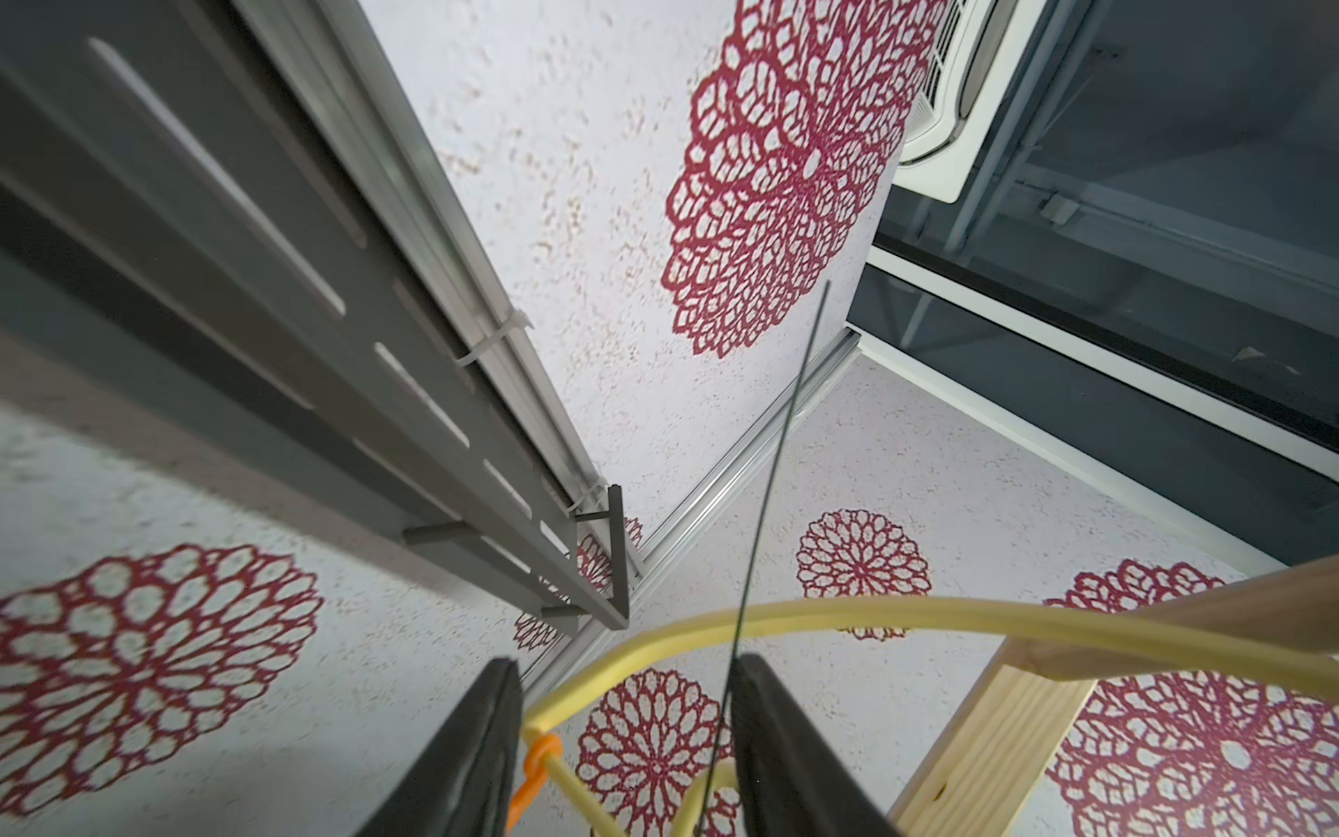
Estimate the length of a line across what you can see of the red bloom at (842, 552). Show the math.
Physical size ≈ 16.6 cm
Edge pixels: (796, 554), (917, 551)
Apparent size = √((917 − 796)² + (554 − 551)²) = 121 px
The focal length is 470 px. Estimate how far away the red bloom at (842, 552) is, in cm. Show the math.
Depth = focal length × physical size / apparent size = 470 × 16.6 / 121 = 64.5 cm
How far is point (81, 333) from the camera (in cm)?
8.7
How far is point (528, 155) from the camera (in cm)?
23.9
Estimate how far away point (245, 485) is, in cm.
22.5
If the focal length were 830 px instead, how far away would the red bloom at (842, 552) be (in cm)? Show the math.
Depth = focal length × physical size / apparent size = 830 × 16.6 / 121 = 113.9 cm
